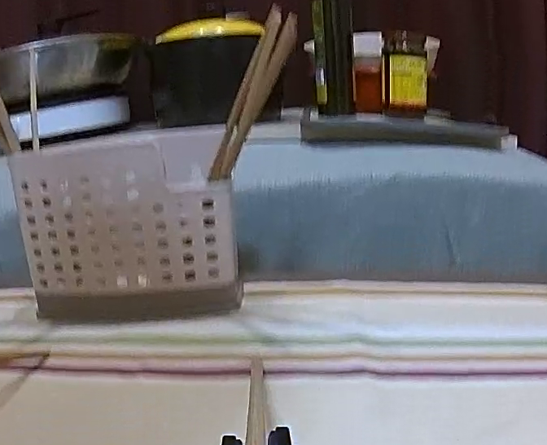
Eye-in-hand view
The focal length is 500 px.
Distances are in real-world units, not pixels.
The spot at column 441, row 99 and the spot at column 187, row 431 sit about 993 mm from each other.
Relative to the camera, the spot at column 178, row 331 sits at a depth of 375 mm.
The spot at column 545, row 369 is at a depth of 298 mm.
